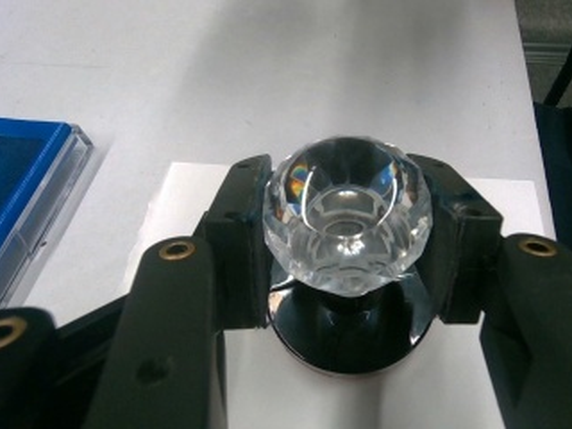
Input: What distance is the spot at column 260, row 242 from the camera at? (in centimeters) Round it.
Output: 8 cm
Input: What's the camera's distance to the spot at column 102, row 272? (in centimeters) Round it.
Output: 15 cm
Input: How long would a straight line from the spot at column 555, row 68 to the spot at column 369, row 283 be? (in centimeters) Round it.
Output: 122 cm
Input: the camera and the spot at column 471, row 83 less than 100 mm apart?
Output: no
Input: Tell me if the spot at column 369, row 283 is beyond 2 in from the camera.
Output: yes
